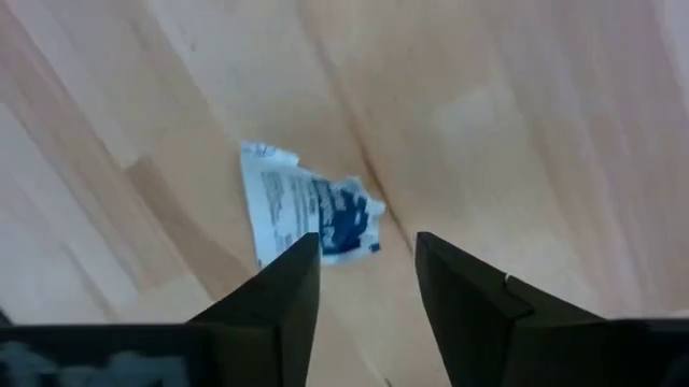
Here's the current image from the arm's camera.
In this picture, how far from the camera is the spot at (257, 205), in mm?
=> 128 millimetres
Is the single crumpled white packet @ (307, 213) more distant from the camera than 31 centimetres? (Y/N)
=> N
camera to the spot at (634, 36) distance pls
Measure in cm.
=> 10.0 centimetres
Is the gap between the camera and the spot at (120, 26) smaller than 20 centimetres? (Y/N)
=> Y
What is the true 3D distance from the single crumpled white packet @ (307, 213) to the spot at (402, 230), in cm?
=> 3.4 centimetres
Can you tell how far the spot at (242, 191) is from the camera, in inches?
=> 5.1 inches
